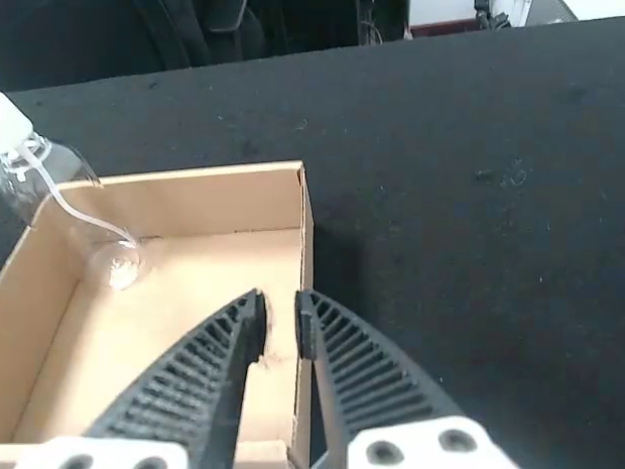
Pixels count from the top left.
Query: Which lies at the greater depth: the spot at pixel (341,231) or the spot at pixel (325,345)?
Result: the spot at pixel (341,231)
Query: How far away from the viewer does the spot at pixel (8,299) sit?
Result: about 250 mm
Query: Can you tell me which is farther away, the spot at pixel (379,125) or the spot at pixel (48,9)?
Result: the spot at pixel (48,9)
